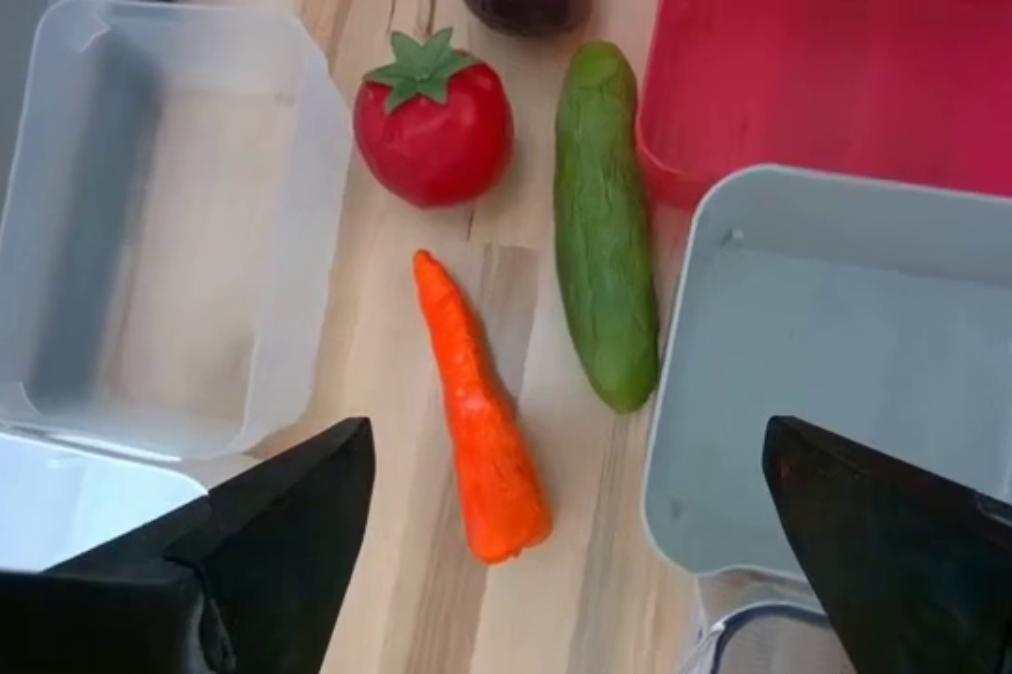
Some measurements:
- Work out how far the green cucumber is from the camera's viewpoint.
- 24.7 cm.
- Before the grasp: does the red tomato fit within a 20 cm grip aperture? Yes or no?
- Yes.
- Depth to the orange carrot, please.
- 26.1 cm.
